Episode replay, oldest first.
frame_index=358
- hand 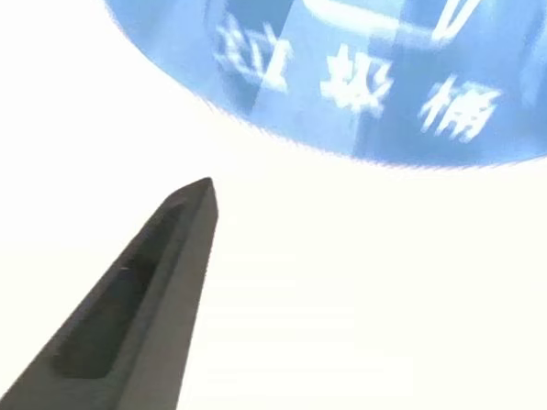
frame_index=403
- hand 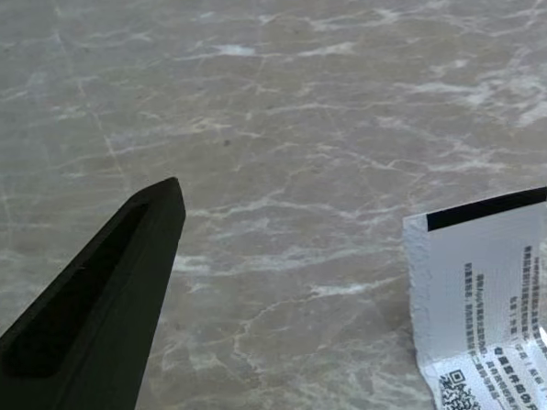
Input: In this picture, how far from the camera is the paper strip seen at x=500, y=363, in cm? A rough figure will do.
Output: 15 centimetres from the camera.
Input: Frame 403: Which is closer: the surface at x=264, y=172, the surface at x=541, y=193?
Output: The surface at x=541, y=193 is closer.
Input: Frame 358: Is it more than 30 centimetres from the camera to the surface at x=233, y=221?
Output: Nope
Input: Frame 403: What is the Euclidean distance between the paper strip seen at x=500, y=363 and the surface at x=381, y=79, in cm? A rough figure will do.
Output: About 13 centimetres.
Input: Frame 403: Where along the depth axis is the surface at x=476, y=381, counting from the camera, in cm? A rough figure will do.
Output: The depth is 15 centimetres.
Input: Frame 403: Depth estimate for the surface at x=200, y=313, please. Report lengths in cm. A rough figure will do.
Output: I'd say 17 centimetres.
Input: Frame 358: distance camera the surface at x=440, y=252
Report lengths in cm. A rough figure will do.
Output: That's 19 centimetres.
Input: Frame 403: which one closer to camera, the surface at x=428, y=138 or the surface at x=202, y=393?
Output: The surface at x=202, y=393, I think.
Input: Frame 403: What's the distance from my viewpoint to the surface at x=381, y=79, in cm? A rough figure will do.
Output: That's 24 centimetres.
